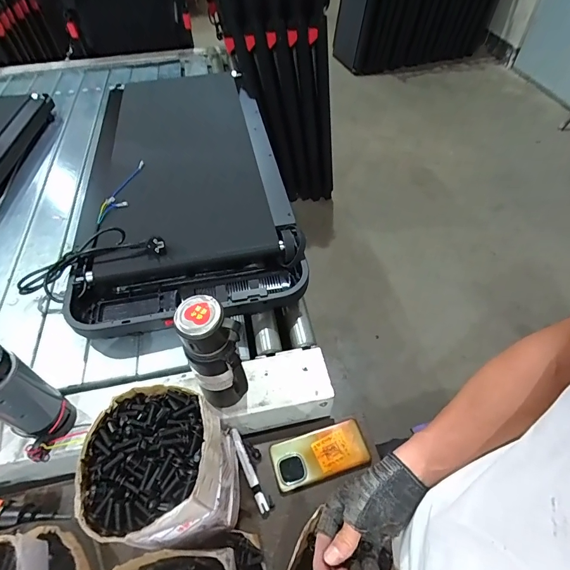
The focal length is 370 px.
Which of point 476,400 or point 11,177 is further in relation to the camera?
point 11,177

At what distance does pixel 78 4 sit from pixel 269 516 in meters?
1.76

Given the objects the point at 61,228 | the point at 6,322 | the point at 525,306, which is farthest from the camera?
the point at 525,306

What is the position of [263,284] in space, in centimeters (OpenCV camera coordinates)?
(-4.7, -0.2, 79.5)

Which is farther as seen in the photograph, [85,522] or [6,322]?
[6,322]

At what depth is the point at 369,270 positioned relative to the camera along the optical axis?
67.28 inches

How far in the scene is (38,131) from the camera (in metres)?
1.16

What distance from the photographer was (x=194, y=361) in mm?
510

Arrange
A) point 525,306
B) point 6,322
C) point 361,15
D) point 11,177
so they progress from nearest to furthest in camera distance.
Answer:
point 6,322
point 11,177
point 525,306
point 361,15

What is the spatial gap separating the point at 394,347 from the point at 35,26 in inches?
83.79

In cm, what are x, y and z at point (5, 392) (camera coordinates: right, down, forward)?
(-37.6, 14.4, 49.5)

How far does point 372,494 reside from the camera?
41.6 centimetres

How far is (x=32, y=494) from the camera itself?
2.004 ft

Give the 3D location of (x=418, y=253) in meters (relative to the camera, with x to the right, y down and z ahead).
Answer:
(0.634, -0.148, 1.743)

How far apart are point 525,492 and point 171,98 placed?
1.40m

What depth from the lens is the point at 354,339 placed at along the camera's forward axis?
1.56m

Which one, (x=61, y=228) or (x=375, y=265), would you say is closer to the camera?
(x=61, y=228)

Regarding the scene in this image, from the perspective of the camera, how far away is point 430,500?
0.42 m

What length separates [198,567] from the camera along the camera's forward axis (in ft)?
1.49

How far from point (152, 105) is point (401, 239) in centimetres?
119.2

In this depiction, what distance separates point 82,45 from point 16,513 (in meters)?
1.67

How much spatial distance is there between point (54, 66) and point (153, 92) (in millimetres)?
570

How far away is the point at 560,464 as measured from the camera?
0.853 feet
